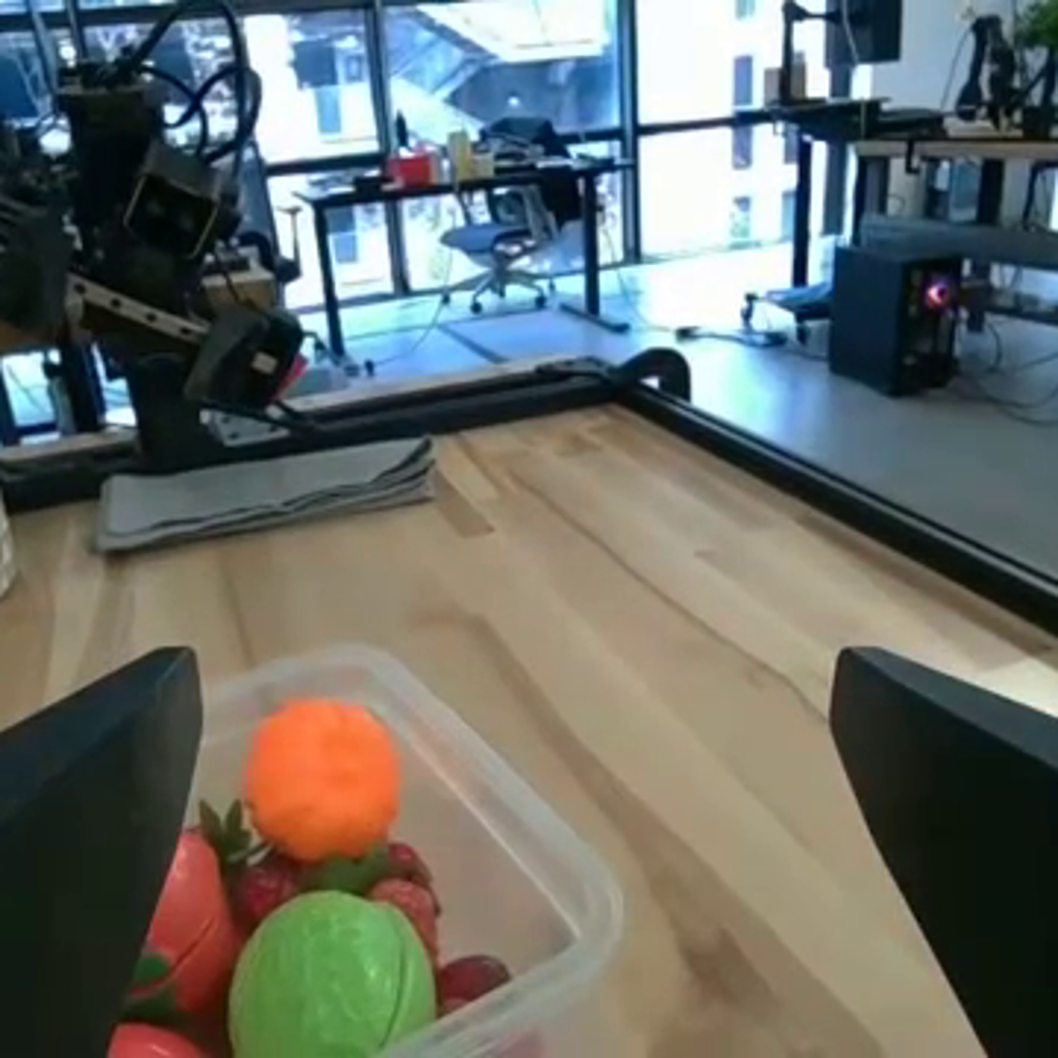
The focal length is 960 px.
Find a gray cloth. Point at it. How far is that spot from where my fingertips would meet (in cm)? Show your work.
Where the fingertips would meet: at (547, 690), depth ~ 10.9 cm
Gray cloth: at (201, 504), depth ~ 65.3 cm
Ahead = object depth - fingertip depth = 65.3 - 10.9 = 54.4 cm
Right of the fingertips ~ -18.2 cm
Down from the fingertips ~ -3.4 cm
Straight-line distance = sqrt(ahead**2 + right**2 + down**2) = sqrt(54.4**2 + (-18.2)**2 + (-3.4)**2) = 57.5 cm
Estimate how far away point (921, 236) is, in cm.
355.1
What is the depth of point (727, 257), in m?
4.984
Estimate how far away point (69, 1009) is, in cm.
7.6
